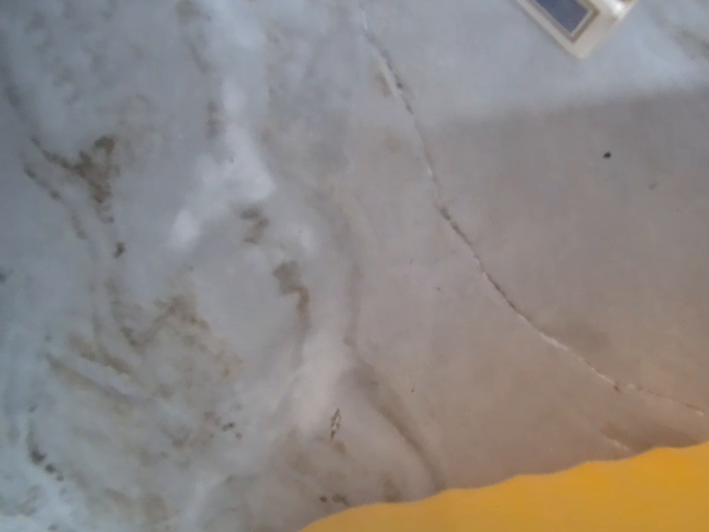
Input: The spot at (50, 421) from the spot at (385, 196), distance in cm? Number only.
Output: 8.4
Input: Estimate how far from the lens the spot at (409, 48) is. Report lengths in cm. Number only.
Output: 9.7
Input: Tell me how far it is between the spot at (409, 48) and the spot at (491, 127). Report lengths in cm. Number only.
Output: 2.2
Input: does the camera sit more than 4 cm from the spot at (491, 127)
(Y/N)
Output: Y.
